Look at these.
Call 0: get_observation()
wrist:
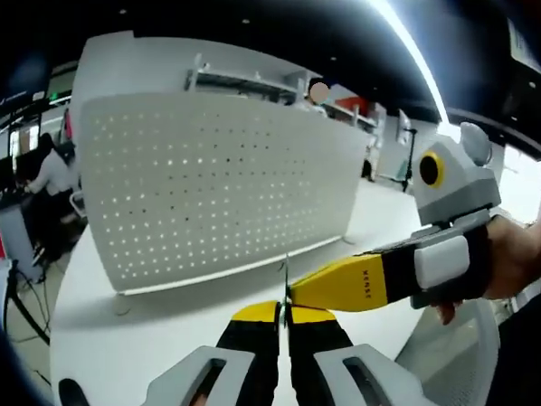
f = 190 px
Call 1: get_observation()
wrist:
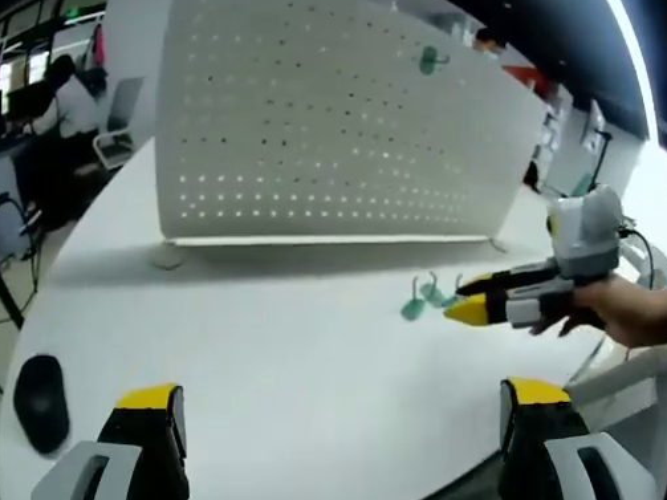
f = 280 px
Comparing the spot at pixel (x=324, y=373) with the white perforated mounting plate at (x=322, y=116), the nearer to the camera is the spot at pixel (x=324, y=373).
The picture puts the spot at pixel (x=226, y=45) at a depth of 0.24 meters.
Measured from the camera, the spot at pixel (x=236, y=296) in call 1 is 0.32 meters away.
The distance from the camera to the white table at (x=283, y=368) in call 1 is 0.25 meters.
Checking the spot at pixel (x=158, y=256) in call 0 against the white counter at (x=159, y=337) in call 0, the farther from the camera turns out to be the spot at pixel (x=158, y=256) in call 0.
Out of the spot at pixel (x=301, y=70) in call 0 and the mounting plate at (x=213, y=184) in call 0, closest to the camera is the mounting plate at (x=213, y=184) in call 0.
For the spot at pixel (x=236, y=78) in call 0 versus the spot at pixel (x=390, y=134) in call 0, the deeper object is the spot at pixel (x=390, y=134) in call 0.
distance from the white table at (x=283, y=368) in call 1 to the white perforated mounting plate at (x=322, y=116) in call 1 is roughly 0.30 meters
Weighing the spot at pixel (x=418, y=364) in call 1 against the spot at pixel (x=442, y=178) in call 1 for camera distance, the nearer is the spot at pixel (x=418, y=364) in call 1.
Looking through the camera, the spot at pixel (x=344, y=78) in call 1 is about 0.31 meters away.
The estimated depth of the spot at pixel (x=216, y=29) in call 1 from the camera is 0.22 meters.
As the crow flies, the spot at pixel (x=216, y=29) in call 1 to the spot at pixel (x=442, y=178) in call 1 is 0.42 meters.
